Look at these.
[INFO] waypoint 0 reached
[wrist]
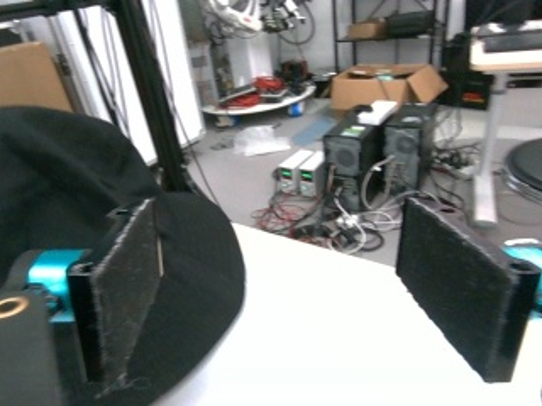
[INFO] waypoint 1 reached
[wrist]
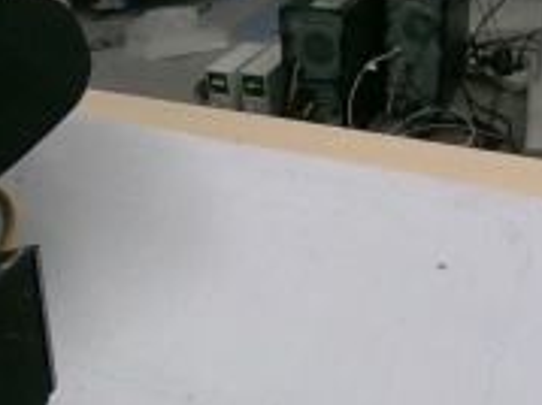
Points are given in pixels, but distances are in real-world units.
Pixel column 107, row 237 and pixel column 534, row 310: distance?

8.9 inches

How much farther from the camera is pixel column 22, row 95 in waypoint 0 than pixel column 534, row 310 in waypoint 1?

48.0 inches

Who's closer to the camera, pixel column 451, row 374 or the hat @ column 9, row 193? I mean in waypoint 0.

the hat @ column 9, row 193

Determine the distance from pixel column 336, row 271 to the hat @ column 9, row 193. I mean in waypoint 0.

13.4 inches

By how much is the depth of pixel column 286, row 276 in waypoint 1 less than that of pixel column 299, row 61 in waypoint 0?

112.3 inches

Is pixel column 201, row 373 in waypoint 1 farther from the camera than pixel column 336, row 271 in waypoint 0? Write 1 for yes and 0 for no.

0

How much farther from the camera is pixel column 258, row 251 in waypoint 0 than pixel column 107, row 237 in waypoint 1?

4.6 inches

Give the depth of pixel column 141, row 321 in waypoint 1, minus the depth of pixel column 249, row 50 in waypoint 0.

-101.5 inches

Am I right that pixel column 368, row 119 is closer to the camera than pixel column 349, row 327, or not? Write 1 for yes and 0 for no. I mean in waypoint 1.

0

